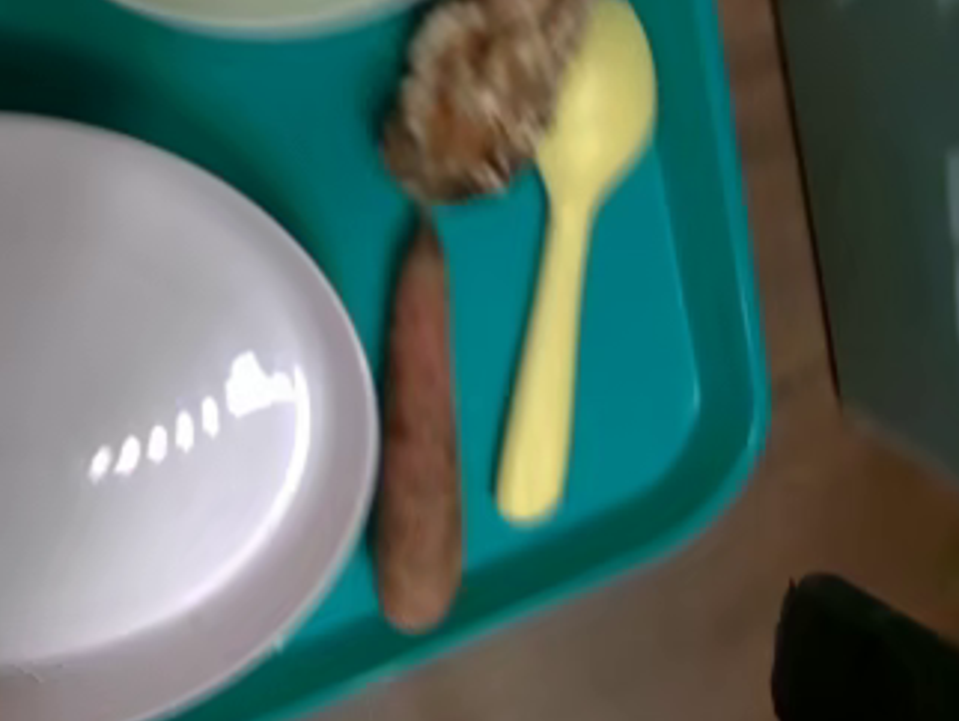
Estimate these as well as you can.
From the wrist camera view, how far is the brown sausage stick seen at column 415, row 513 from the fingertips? 178 millimeters.
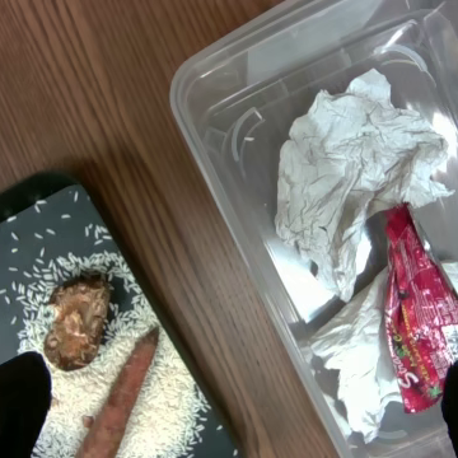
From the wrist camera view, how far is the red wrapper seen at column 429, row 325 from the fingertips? 216 millimeters.
